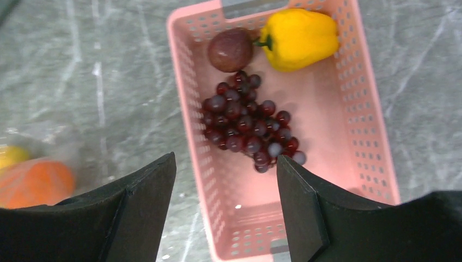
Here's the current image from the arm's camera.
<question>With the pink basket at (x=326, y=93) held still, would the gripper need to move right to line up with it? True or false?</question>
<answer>True.</answer>
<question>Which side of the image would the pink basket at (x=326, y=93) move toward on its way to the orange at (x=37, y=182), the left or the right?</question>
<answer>left</answer>
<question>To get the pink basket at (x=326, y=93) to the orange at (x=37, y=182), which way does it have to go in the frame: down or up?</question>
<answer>down</answer>
